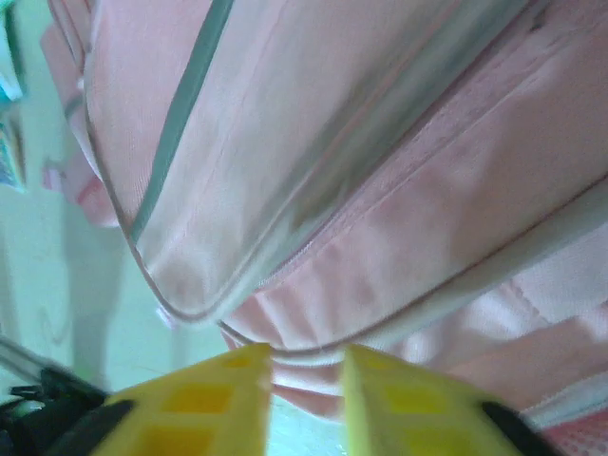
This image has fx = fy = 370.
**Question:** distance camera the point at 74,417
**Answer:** 41.8cm

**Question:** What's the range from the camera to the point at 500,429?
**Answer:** 5.6cm

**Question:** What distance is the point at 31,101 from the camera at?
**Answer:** 40.7cm

